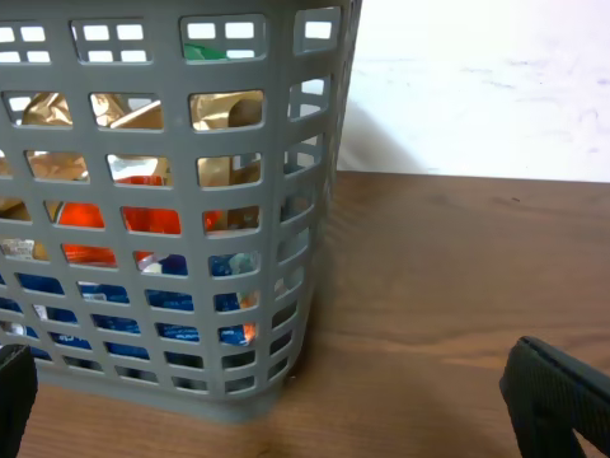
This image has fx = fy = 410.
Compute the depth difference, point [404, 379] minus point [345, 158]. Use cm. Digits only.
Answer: -31.7
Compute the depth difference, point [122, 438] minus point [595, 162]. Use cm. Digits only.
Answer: -33.3
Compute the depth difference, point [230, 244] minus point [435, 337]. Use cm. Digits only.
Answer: -17.4
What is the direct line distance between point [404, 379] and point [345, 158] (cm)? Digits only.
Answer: 38.3
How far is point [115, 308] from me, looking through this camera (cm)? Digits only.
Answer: 19.8
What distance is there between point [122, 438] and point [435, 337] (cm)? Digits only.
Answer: 24.3
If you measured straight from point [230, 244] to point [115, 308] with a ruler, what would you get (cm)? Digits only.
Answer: 7.9
